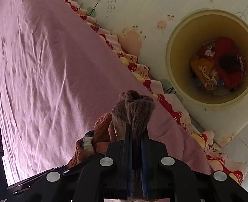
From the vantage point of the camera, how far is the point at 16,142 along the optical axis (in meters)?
0.604

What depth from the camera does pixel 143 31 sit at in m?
0.810

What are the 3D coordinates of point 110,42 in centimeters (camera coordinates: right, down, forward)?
(-6.4, -26.8, 74.2)

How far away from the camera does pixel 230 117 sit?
0.596m

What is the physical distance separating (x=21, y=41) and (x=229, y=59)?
2.581ft

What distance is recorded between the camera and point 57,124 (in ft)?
1.252

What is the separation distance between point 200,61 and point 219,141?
1.142ft

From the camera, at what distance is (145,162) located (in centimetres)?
8.6

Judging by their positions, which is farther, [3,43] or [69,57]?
[3,43]

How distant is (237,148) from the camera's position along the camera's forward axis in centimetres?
58.8

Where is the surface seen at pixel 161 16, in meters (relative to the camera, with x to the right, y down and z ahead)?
(0.183, -0.418, 0.747)

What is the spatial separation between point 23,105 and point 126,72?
0.371 metres

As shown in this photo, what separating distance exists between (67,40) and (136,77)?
25.6 cm

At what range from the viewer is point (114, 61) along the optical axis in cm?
51.1

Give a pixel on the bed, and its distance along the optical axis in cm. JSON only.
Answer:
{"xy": [38, 65], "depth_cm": 44.5}

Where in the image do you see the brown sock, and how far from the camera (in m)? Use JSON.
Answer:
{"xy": [133, 110], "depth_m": 0.120}

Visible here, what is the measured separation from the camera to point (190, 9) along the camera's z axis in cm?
66.1

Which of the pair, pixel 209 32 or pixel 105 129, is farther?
pixel 209 32
